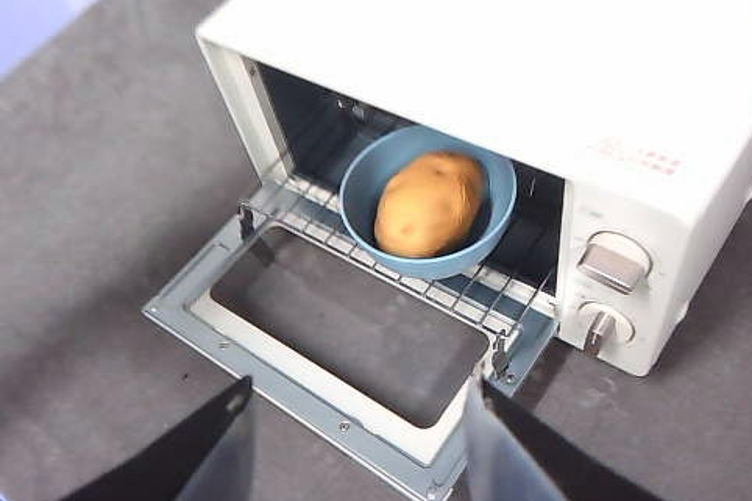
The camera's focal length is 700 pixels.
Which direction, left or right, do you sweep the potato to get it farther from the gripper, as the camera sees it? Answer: right
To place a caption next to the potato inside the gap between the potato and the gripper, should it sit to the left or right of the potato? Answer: left
